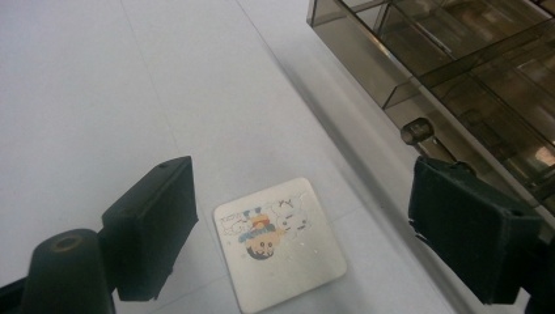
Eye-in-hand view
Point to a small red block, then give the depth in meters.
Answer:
not in frame
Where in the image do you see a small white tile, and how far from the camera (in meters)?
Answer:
<280, 242>, 0.152m
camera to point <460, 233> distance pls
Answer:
0.075m
